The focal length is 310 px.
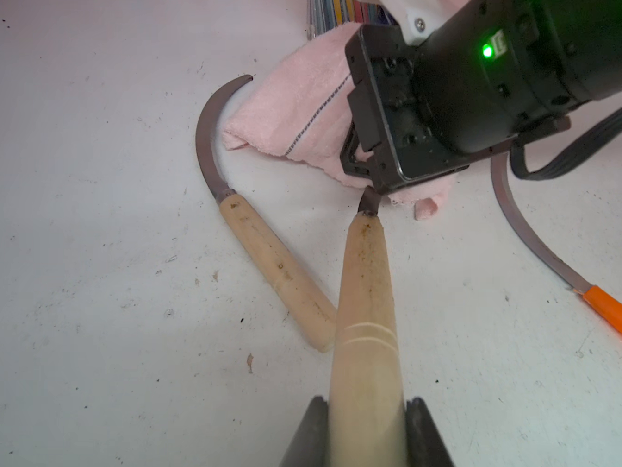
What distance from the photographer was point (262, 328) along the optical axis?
0.21 m

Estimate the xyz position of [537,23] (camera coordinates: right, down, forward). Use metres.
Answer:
(0.077, -0.067, 0.096)

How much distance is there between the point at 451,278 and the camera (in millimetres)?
215

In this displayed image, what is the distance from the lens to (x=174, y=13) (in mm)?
419

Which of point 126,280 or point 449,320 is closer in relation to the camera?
point 449,320

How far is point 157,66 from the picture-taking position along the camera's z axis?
0.36 m

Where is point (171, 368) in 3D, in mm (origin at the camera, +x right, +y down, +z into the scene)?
(-82, 77, 203)

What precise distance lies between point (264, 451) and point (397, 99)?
0.609ft

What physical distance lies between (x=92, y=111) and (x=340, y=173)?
0.799 ft

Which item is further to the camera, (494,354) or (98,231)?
(98,231)

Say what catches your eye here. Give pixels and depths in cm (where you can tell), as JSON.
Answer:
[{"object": "wooden-handled sickle", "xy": [363, 278]}, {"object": "soft rag", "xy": [299, 106], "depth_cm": 24.4}]

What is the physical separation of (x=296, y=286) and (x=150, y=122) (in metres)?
0.22

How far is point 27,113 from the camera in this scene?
0.33 meters

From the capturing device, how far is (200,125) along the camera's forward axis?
311mm

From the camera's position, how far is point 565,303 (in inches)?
7.78

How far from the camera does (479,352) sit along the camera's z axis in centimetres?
18.8

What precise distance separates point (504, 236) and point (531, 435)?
13.1cm

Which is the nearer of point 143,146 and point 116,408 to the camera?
point 116,408
